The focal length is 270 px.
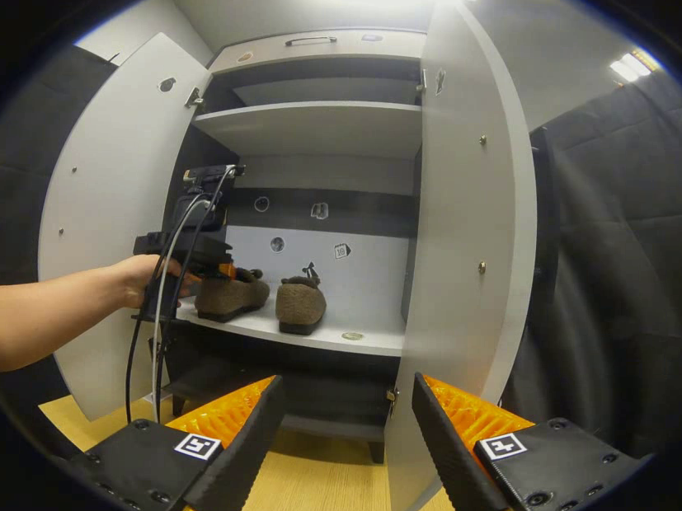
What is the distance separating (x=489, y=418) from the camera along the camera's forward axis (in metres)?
0.079

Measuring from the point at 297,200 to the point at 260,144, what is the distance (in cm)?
19.6

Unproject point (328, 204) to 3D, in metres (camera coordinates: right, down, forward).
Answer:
(-0.032, -0.146, 0.657)

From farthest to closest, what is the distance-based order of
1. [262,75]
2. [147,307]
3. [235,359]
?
[235,359]
[262,75]
[147,307]

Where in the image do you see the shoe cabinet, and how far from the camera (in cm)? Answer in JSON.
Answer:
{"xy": [316, 132], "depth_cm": 52.1}

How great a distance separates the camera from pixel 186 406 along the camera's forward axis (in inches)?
19.83

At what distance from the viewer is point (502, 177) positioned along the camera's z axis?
0.403ft

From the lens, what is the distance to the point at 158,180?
0.382 meters

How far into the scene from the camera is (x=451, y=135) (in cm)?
22.2

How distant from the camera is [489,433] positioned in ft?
0.222

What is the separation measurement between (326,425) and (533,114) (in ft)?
5.892

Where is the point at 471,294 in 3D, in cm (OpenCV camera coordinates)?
(8.7, 2.9, 15.9)

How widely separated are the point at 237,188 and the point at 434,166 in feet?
1.837

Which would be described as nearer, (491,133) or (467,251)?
(491,133)

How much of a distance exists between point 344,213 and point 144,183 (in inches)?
18.25

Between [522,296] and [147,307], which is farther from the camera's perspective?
[147,307]

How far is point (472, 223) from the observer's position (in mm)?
169

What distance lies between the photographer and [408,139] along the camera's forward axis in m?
0.511
